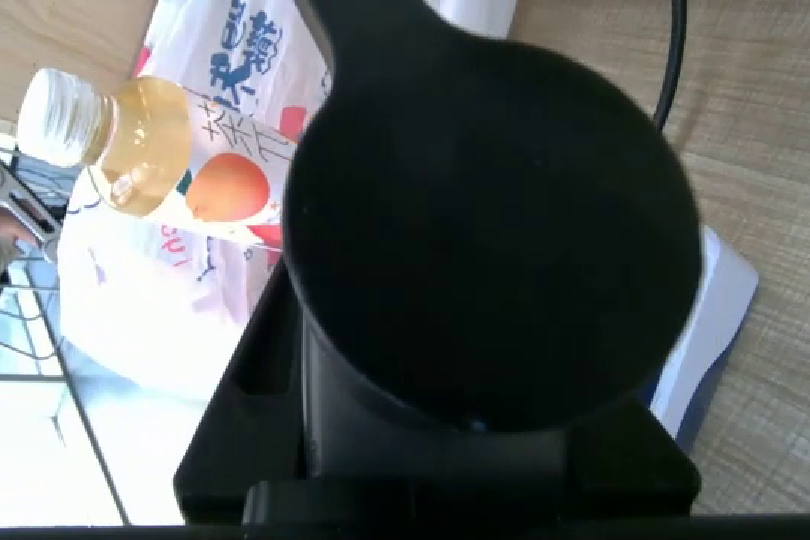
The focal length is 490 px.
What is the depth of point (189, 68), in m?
0.296
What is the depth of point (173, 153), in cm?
22.8
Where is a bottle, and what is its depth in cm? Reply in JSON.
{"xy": [186, 162], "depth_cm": 23.0}
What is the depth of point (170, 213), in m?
0.242
